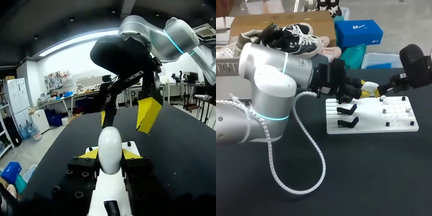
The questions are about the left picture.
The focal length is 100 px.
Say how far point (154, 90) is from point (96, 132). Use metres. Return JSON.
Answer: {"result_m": 0.342}
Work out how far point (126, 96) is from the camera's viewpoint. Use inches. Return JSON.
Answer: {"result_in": 104.1}
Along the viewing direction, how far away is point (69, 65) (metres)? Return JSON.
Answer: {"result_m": 2.859}
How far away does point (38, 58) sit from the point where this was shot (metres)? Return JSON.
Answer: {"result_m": 2.661}
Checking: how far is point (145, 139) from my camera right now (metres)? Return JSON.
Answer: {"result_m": 0.291}
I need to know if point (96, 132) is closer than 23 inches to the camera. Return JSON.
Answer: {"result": true}
